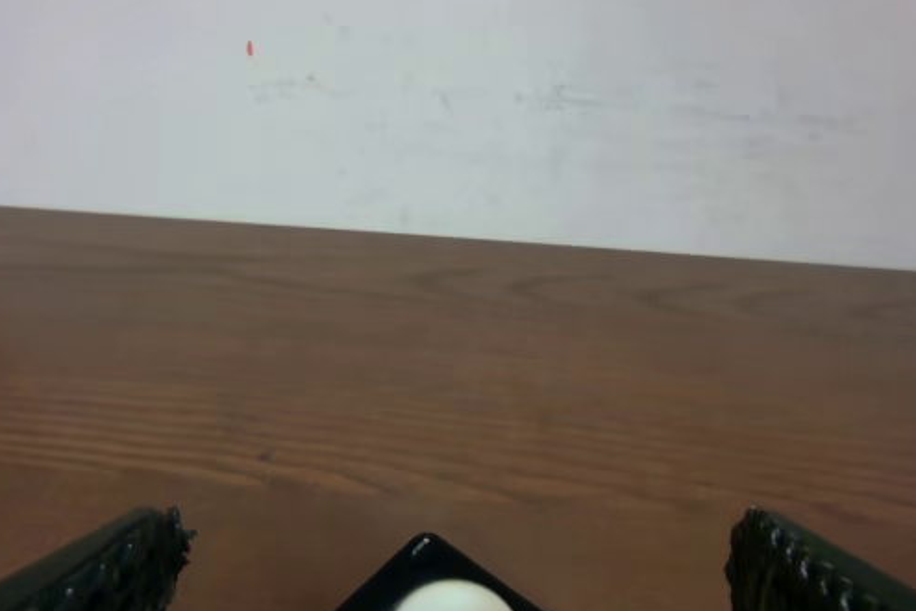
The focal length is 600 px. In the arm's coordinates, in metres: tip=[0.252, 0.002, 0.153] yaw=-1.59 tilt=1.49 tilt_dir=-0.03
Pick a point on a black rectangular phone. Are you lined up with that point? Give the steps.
Black rectangular phone: at (426, 561)
Going straight down, the gripper lands: below the image
Gap right in the image ≈ -0.003 m
Gap up in the image ≈ 0.119 m
Image right, in the arm's axes = (cos(yaw), sin(yaw)) = (cos(-1.59), sin(-1.59)) = (-0.019, -1.000)
Image up, in the arm's axes = (-sin(yaw), cos(yaw)) = (1.000, -0.019)
Move = gap right × image right + gap up × image up = -0.003 × (-0.019, -1.000) + 0.119 × (1.000, -0.019) = (0.119, 0.001) m
New position = tip + move = (0.252, 0.002) + (0.119, 0.001) = (0.371, 0.003) m
Distance to move = √(0.119² + 0.001²) = 0.119 m
Lined up (within 0.02 m)? 0.119 ≥ 0.02, so no
